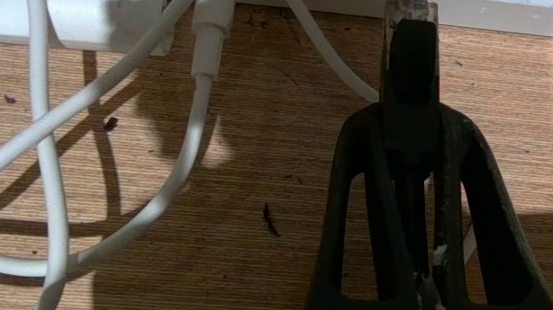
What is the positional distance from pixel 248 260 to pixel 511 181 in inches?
2.52

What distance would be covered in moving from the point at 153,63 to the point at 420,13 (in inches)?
2.59

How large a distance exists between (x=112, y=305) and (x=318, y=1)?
0.08m

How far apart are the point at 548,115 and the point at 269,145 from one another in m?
0.07

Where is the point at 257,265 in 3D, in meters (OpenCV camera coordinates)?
(-0.004, 0.024, 0.128)

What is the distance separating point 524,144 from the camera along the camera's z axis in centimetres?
13.6

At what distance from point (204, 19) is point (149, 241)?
49 mm

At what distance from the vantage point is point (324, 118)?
0.14 m

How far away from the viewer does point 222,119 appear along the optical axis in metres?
0.14

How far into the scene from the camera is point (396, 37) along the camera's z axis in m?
0.10

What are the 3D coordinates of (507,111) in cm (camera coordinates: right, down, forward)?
(5.7, -1.1, 13.8)

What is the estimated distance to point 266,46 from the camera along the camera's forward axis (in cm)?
14.2

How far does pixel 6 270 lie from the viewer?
0.11 meters

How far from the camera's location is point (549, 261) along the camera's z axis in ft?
0.42

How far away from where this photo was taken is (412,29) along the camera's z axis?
102mm

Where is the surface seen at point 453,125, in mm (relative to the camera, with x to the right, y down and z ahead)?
(32, -6, 103)

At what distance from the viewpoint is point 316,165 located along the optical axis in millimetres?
134

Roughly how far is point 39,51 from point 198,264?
0.172 ft
